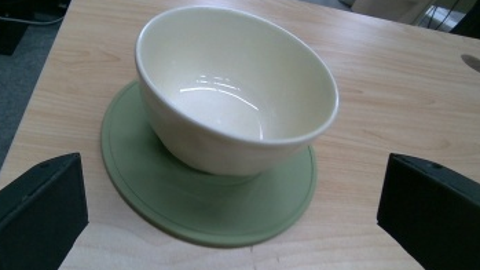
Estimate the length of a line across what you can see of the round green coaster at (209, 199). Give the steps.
True span ≈ 14.0 cm
Edges: (100, 138), (301, 213)
Span in the image = √((301 - 100)² + (213 - 138)²) = 215 px
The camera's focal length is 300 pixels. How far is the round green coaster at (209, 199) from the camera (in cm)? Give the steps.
Distance = focal length × true span / span in the image = 300 × 14.0 / 215 = 19.5 cm
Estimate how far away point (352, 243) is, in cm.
19.5
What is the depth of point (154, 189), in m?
0.18
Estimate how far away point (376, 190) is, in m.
0.23
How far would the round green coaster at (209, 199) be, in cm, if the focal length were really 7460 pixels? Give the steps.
Distance = focal length × true span / span in the image = 7460 × 14.0 / 215 = 485.8 cm
